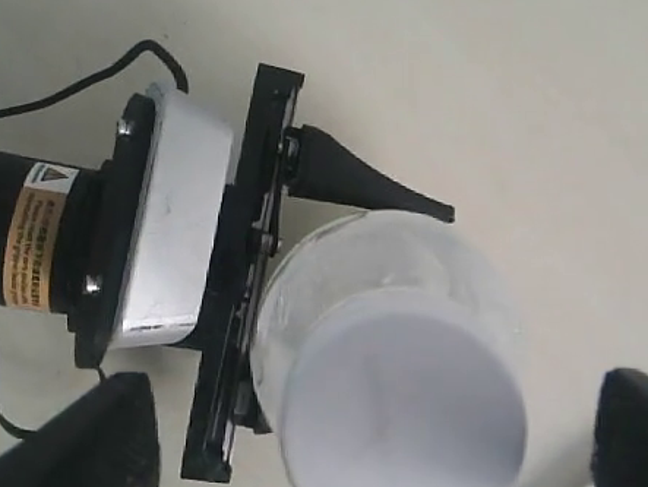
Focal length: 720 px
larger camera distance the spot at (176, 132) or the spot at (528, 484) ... The spot at (528, 484)
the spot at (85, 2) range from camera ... 38 cm
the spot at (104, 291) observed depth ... 20 cm
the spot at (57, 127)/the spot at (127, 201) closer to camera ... The spot at (127, 201)
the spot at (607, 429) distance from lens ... 11 cm
